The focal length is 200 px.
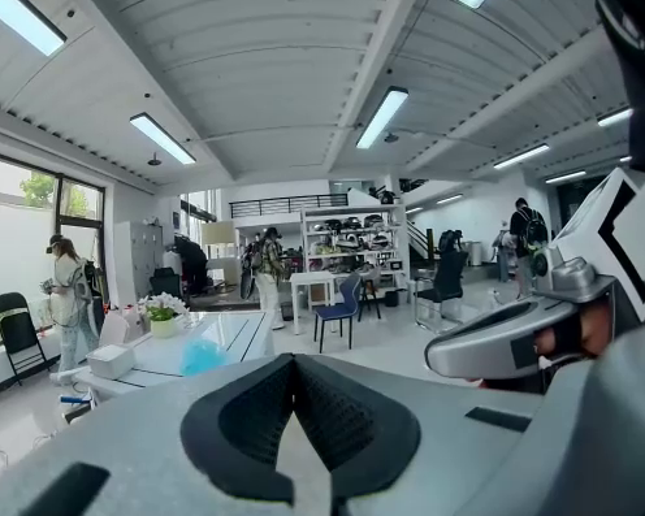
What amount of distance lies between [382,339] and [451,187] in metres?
4.714

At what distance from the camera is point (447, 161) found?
3.963 meters

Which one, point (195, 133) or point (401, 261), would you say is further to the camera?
point (401, 261)

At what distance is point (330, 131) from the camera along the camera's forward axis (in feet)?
8.984

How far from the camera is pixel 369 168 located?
4.125 meters

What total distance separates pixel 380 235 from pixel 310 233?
4.683 ft

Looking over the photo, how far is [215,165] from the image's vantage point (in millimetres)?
3197

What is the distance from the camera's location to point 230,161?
315.1cm

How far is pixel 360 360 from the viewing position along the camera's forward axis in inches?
73.82

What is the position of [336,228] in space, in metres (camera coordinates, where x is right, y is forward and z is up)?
(0.253, 3.572, 0.545)

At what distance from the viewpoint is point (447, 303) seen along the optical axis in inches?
124.16

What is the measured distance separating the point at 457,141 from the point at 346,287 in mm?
3049

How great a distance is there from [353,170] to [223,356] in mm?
4273

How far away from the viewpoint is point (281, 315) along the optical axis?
325.5 centimetres

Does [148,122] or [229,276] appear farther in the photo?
[229,276]

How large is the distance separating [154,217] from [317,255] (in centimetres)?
338.1

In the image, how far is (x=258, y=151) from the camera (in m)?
3.000

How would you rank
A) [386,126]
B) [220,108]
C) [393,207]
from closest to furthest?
[220,108]
[386,126]
[393,207]

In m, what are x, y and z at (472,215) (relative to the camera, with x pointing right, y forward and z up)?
(4.308, 4.985, 1.191)

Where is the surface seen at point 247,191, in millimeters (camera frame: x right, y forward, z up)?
(-1876, 4615, 1714)

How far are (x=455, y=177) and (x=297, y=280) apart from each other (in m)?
4.820

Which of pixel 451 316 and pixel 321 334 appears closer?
pixel 321 334

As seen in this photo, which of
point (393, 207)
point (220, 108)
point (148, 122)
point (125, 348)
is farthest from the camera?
point (393, 207)
